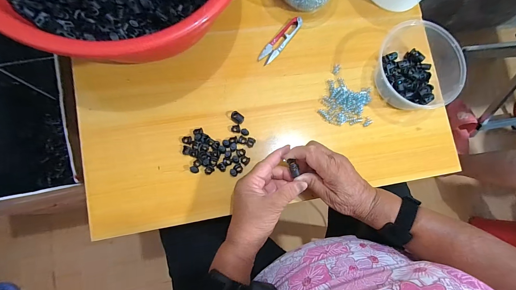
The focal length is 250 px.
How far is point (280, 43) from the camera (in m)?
0.41
